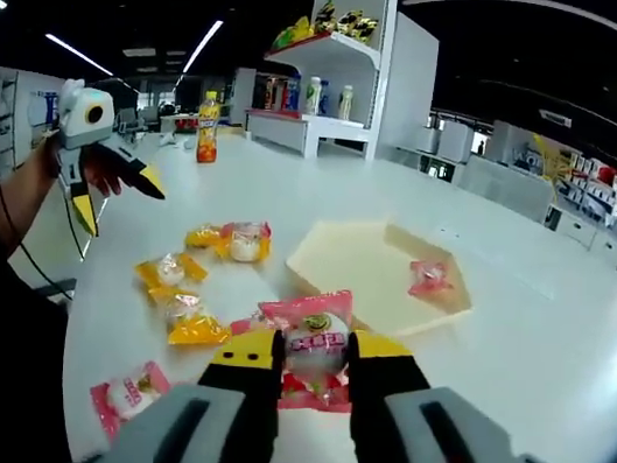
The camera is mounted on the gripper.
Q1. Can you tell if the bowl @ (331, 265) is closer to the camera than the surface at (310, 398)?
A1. No.

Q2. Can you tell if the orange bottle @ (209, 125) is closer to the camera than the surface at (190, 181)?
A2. No.

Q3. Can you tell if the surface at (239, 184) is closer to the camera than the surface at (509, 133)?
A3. Yes.

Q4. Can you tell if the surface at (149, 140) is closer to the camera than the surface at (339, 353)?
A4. No.

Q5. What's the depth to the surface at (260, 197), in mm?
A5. 483 millimeters from the camera.

